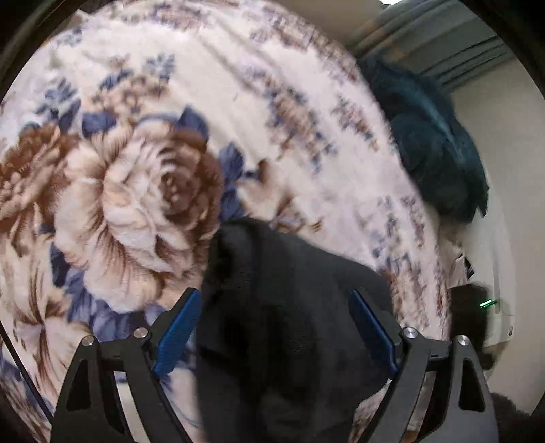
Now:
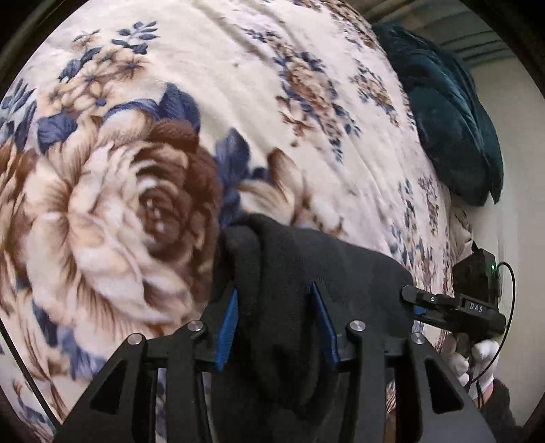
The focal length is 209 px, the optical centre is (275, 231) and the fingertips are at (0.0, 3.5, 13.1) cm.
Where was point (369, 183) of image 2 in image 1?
[347, 194]
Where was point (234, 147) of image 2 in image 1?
[232, 154]
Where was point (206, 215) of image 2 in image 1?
[210, 197]
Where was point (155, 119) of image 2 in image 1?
[177, 128]
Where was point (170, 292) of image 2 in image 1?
[176, 247]
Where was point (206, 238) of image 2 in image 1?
[208, 214]
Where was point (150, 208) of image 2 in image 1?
[169, 185]
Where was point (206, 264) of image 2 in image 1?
[206, 235]
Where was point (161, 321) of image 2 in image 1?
[165, 271]
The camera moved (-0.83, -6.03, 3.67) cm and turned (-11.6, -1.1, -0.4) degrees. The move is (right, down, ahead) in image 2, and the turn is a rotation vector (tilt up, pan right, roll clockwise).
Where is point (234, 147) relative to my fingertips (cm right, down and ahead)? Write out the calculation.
In image 1: (232, 154)
Lens distortion: small
Without the rotation = (232, 154) rotated by (11.6, 1.1, 0.4) degrees = (233, 101)
Parallax in y = 101 - 147 = -46 px
Pixels from centre = 101 - 231 = -130 px
Depth = (focal length * move down - pixels from centre * move ahead) / parallax = (209 * (-6.03) - (-130) * 3.67) / (-46) = (-1260.27 - (-477.1)) / (-46) = -783.17 / (-46) = 17.0 cm
Right of the camera ~ -3.6 cm
Down from the camera ~ -7.4 cm
Offset = (right, down, depth) - fingertips = (-3.6, -7.4, 17.0) - (0.0, 3.5, 13.1) = (-3.6, -10.9, 3.9) cm
Between the fingers? no
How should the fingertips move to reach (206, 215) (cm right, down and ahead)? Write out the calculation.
In image 1: (210, 197)
Lens distortion: small
Without the rotation = (210, 197) rotated by (11.6, 1.1, 0.4) degrees = (211, 151)
Parallax in y = 151 - 215 = -64 px
Pixels from centre = 151 - 231 = -80 px
Depth = (focal length * move down - pixels from centre * move ahead) / parallax = (209 * (-6.03) - (-80) * 3.67) / (-64) = (-1260.27 - (-293.6)) / (-64) = -966.67 / (-64) = 15.1 cm
Right of the camera ~ -5.2 cm
Down from the camera ~ -1.2 cm
Offset = (right, down, depth) - fingertips = (-5.2, -1.2, 15.1) - (0.0, 3.5, 13.1) = (-5.2, -4.7, 2.0) cm
Between the fingers? no
